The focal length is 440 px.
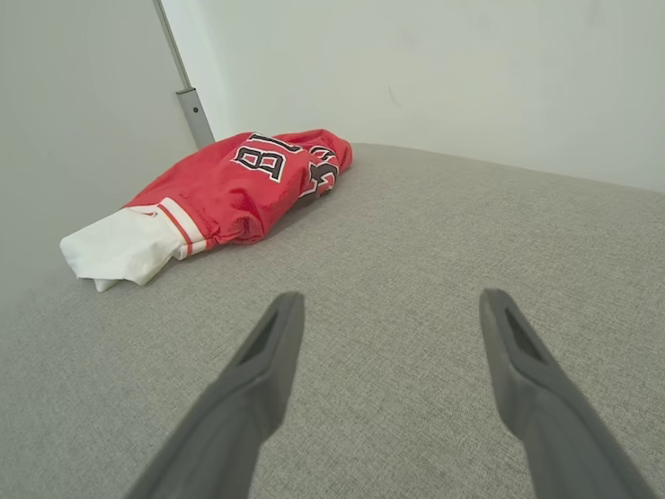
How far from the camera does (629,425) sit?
0.155m

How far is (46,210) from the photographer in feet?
3.152

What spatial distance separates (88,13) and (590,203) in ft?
3.235

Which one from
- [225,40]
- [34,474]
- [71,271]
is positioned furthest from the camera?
[225,40]

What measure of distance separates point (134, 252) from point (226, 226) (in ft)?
0.258

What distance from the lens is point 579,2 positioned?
46.1cm

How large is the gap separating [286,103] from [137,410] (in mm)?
813

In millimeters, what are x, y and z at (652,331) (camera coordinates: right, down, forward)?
(157, 39, 190)

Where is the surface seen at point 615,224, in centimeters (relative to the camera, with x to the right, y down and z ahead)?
(19.5, -1.9, 27.7)

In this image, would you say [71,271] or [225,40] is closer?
[71,271]

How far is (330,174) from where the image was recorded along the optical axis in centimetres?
43.4

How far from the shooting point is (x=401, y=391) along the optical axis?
207 millimetres

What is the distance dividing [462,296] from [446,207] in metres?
0.122

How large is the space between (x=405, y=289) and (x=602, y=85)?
1.302 feet

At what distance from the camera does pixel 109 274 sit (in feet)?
1.242

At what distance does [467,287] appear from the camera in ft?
0.836

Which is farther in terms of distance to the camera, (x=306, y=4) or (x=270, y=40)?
(x=270, y=40)

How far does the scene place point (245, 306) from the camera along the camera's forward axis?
1.011 ft

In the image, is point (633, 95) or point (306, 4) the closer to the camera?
point (633, 95)

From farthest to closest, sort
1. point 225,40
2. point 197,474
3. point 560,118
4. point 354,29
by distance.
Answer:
point 225,40, point 354,29, point 560,118, point 197,474

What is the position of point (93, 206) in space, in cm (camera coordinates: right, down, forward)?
(-49.1, -8.6, 101.0)

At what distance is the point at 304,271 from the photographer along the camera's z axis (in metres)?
0.322

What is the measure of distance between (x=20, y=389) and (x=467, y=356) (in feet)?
1.032
